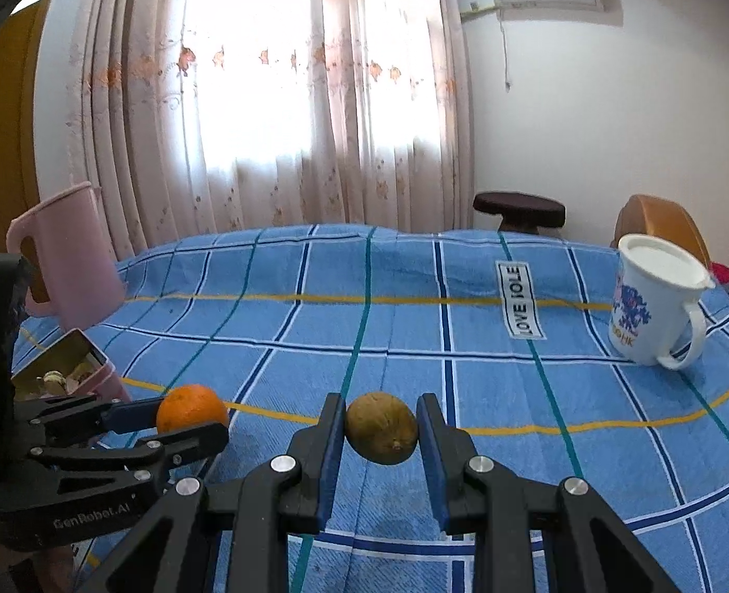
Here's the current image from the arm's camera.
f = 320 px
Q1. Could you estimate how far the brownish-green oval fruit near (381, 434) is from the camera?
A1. Its depth is about 0.102 meters.

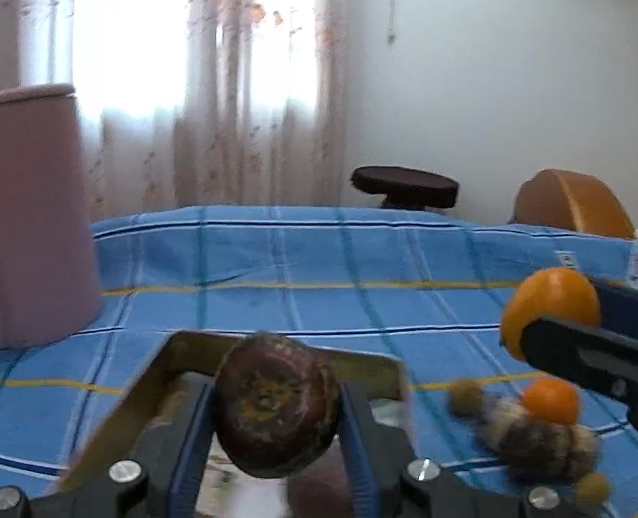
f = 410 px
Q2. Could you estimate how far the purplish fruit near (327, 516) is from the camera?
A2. Its depth is about 0.149 meters.

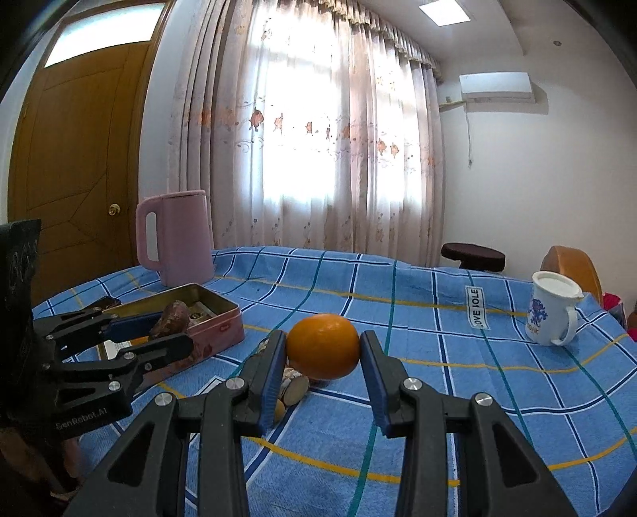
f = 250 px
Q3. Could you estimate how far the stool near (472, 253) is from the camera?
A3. Its depth is about 1.751 meters.

